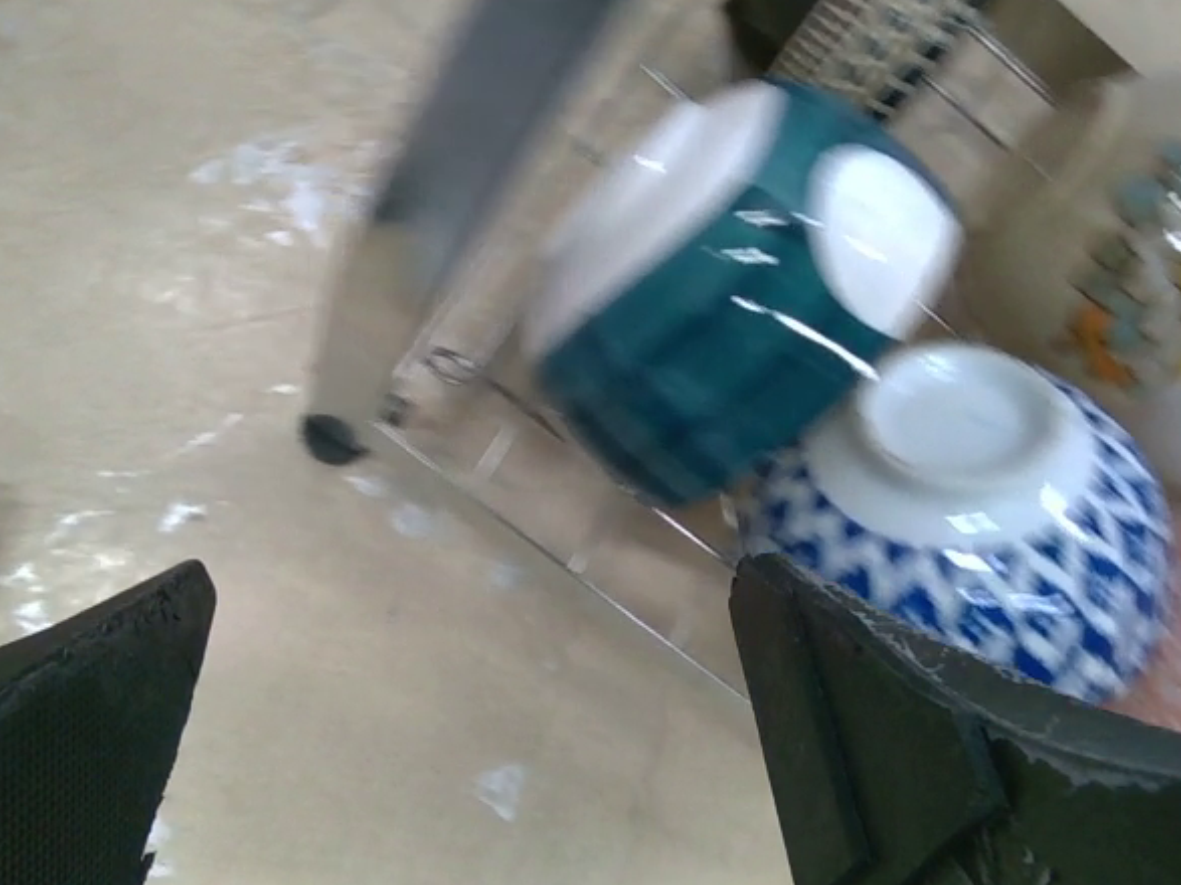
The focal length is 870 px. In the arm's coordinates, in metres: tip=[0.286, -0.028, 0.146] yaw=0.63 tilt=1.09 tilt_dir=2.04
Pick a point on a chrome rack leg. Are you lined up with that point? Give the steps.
Chrome rack leg: pixel (471, 159)
Where the gripper would land if lowered straight down: (380, 603)
Error right in the image ≈ -0.011 m, ignoring height (the point only appears right of the landing spot because of the viewpoint)
Error up in the image ≈ 0.060 m
Image right, in the arm's axes = (cos(yaw), sin(yaw)) = (cos(0.63), sin(0.63)) = (0.808, 0.589)
Image up, in the arm's axes = (-sin(yaw), cos(yaw)) = (-0.589, 0.808)
Move = error right × image right + error up × image up = -0.011 × (0.808, 0.589) + 0.060 × (-0.589, 0.808) = (-0.044, 0.042) m
Target = tip + move = (0.286, -0.028) + (-0.044, 0.042) = (0.242, 0.014) m
Distance to move = √((-0.044)² + 0.042²) = 0.061 m
Lined up (within 0.02 m)? 0.061 ≥ 0.02, so no
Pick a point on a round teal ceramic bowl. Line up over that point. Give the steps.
Round teal ceramic bowl: pixel (713, 361)
Where the gripper would land if lowered straight down: (380, 603)
Error right in the image ≈ 0.050 m
Error up in the image ≈ 0.045 m
Image right, in the arm's axes = (cos(yaw), sin(yaw)) = (cos(0.63), sin(0.63)) = (0.808, 0.589)
Image up, in the arm's axes = (-sin(yaw), cos(yaw)) = (-0.589, 0.808)
Move = error right × image right + error up × image up = 0.050 × (0.808, 0.589) + 0.045 × (-0.589, 0.808) = (0.014, 0.066) m
Target = tip + move = (0.286, -0.028) + (0.014, 0.066) = (0.300, 0.038) m
Distance to move = √(0.014² + 0.066²) = 0.067 m
Already lined up (within 0.02 m)? 0.067 ≥ 0.02, so no
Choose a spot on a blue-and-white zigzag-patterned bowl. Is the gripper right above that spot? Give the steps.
Blue-and-white zigzag-patterned bowl: pixel (1055, 582)
Where the gripper would land if lowered straight down: (380, 603)
Error right in the image ≈ 0.138 m
Error up in the image ≈ 0.001 m
Image right, in the arm's axes = (cos(yaw), sin(yaw)) = (cos(0.63), sin(0.63)) = (0.808, 0.589)
Image up, in the arm's axes = (-sin(yaw), cos(yaw)) = (-0.589, 0.808)
Move = error right × image right + error up × image up = 0.138 × (0.808, 0.589) + 0.001 × (-0.589, 0.808) = (0.111, 0.082) m
Target = tip + move = (0.286, -0.028) + (0.111, 0.082) = (0.397, 0.054) m
Distance to move = √(0.111² + 0.082²) = 0.138 m
Lined up (within 0.02 m)? 0.138 ≥ 0.02, so no
